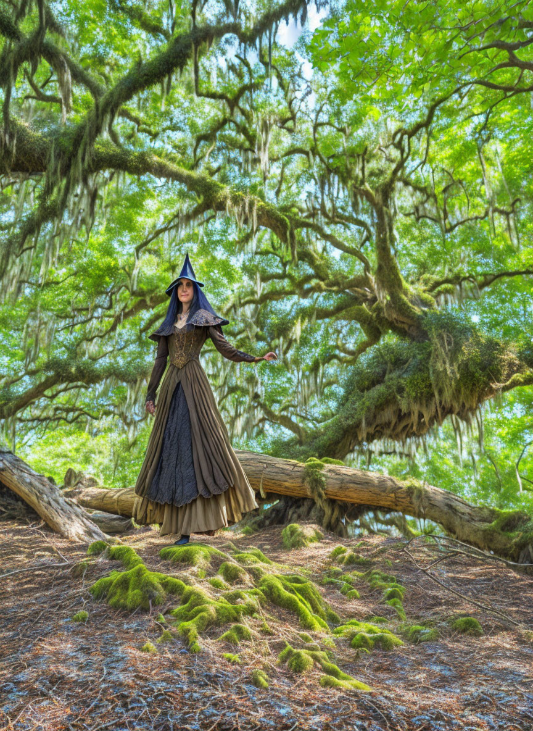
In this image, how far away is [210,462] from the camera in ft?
13.6

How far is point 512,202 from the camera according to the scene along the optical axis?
9.91 m

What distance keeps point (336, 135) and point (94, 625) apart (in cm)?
1015

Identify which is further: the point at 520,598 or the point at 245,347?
the point at 245,347

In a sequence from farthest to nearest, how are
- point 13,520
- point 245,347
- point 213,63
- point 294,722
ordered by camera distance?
point 245,347
point 213,63
point 13,520
point 294,722

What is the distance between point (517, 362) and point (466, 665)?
6547 mm

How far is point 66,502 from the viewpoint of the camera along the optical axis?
200 inches

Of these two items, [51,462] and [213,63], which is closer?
[213,63]

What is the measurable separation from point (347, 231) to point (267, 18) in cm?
479

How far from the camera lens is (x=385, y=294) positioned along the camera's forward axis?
30.8ft

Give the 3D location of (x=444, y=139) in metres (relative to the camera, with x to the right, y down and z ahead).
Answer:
(3.61, -4.59, 9.91)

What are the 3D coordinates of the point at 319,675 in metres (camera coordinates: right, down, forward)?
(0.24, 1.41, 2.22)

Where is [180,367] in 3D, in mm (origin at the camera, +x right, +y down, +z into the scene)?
(-788, 14, 4477)

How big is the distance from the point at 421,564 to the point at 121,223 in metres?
9.87

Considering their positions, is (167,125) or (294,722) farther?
(167,125)

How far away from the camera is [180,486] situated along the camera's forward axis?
411cm

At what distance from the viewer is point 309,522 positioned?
7.09 meters

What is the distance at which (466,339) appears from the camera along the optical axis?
8.38 meters

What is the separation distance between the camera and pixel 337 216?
34.6 feet

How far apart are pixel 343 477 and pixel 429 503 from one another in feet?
4.00

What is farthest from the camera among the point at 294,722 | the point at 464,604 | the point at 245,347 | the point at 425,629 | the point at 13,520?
the point at 245,347

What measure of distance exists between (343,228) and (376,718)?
11.0 meters

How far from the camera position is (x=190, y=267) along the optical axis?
469 centimetres
